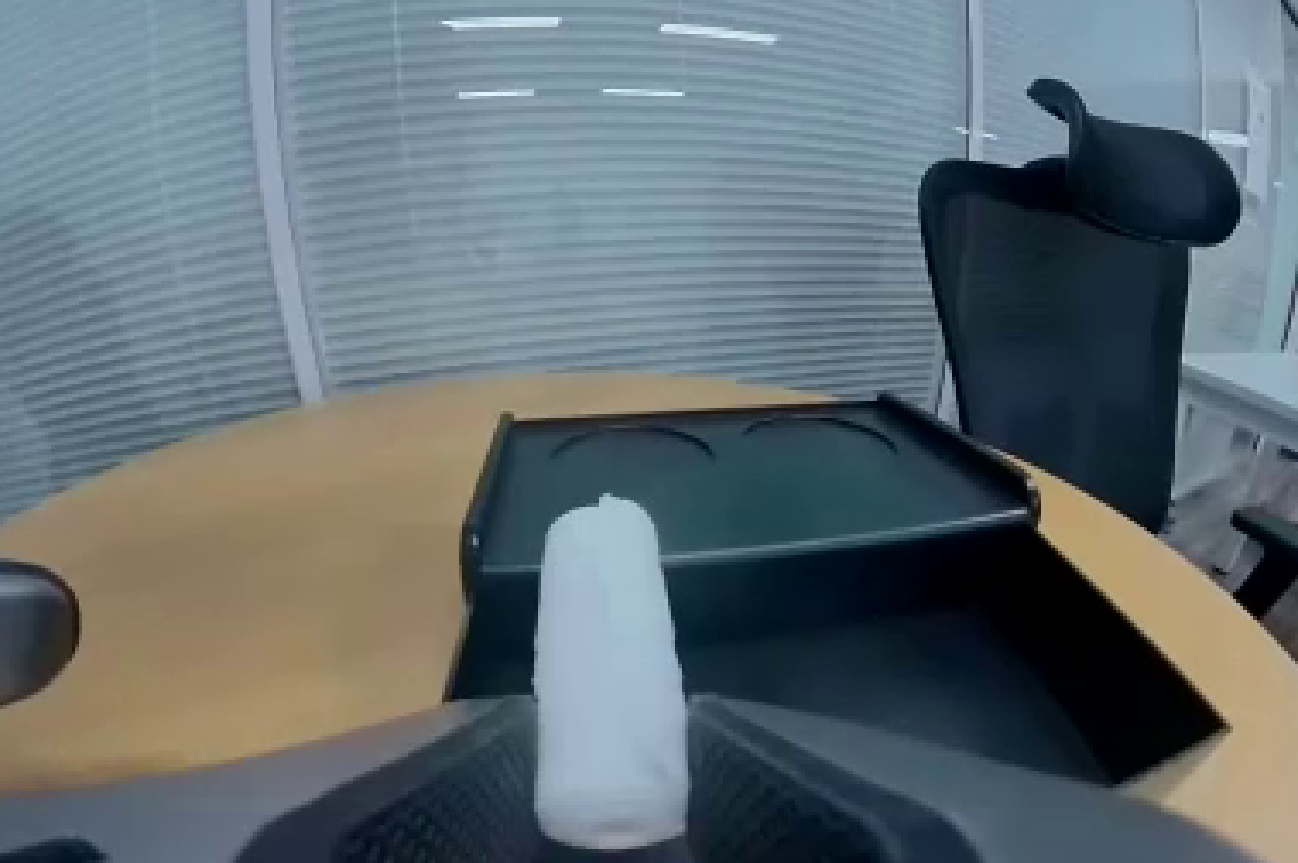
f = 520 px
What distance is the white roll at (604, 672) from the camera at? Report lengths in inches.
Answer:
The depth is 4.4 inches.
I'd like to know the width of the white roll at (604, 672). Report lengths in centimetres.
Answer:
3.3 centimetres
